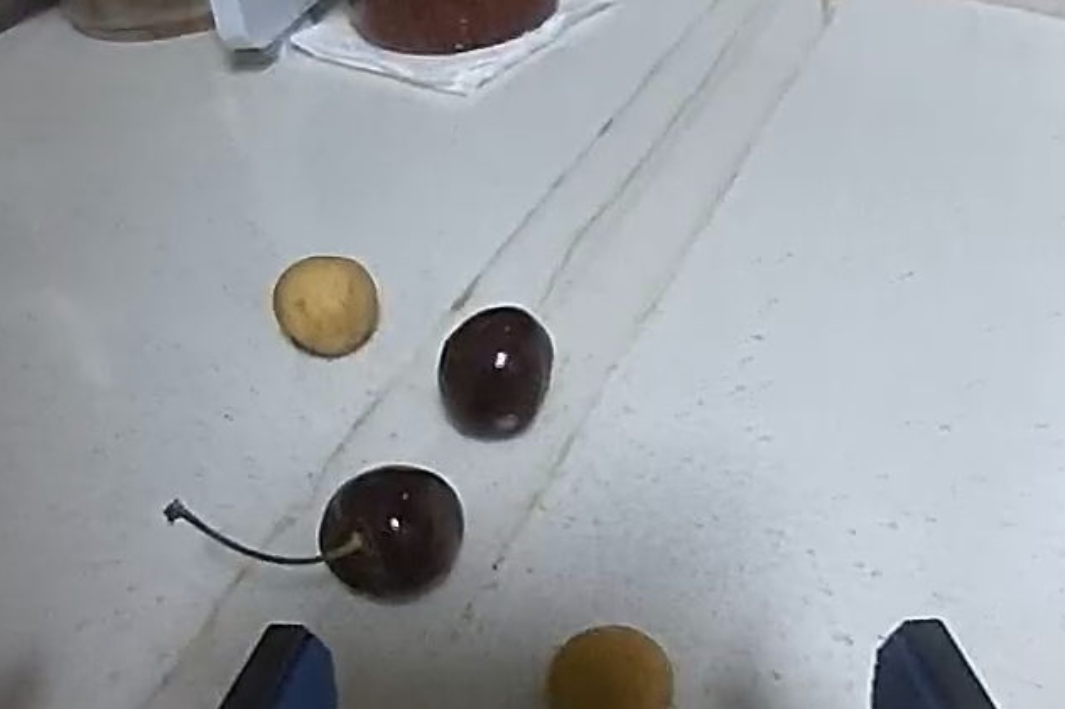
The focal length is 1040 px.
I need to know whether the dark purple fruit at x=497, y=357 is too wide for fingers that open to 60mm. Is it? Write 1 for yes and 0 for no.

0

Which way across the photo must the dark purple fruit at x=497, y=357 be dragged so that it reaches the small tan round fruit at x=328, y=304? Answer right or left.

Left.

